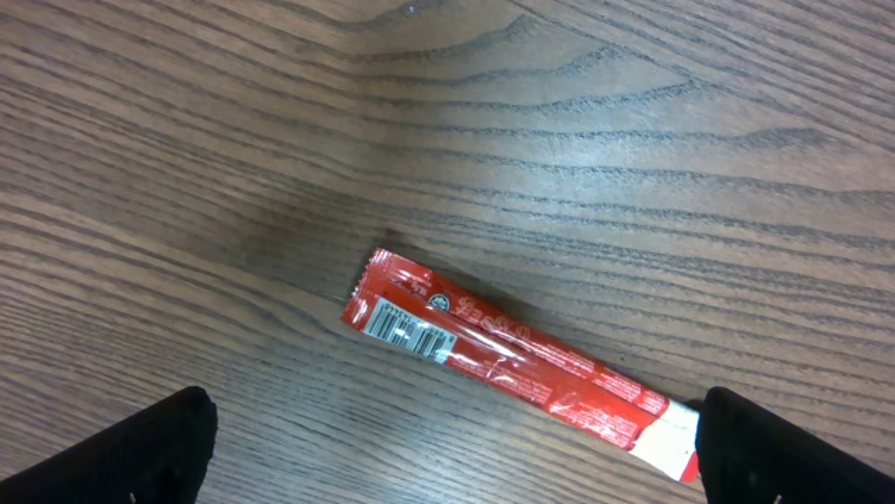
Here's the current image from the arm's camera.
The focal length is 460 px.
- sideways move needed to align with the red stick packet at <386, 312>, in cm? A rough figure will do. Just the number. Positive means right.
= -2
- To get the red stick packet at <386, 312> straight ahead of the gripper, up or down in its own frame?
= down
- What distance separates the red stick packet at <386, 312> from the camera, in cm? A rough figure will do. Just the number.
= 17
